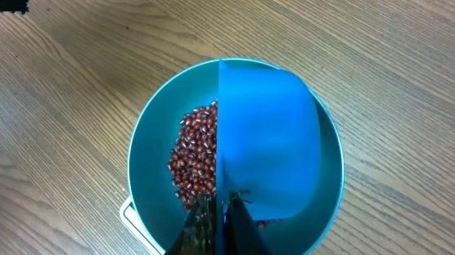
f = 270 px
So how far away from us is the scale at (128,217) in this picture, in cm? about 29.8 centimetres
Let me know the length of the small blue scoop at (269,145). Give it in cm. about 7.2 centimetres
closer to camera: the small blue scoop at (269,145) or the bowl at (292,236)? the small blue scoop
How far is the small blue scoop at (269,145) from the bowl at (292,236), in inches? about 5.2 inches
